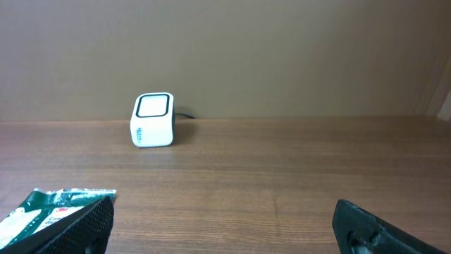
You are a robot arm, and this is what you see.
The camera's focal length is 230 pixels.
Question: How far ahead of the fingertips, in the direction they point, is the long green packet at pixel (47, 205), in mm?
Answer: 194 mm in the pointing direction.

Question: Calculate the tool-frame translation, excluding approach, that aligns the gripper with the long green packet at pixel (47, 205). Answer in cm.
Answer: Shift 27.4 cm left and 18.7 cm down.

